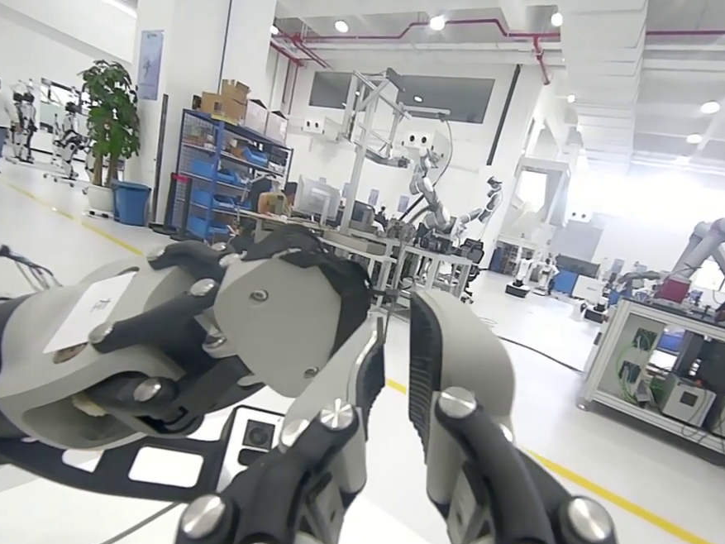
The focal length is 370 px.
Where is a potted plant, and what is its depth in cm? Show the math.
Pixel: (107, 81)
Edges: (89, 137), (138, 135)
Span in the image = sqrt((138 - 89)^2 + (137 - 135)^2) = 49 px
Actual span: about 50.5 cm
Distance from the camera = focal length * actual span / span in the image = 370 * 50.5 / 49 = 381.3 cm
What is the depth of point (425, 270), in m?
4.10
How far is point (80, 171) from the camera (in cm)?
527.0
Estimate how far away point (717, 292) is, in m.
3.31
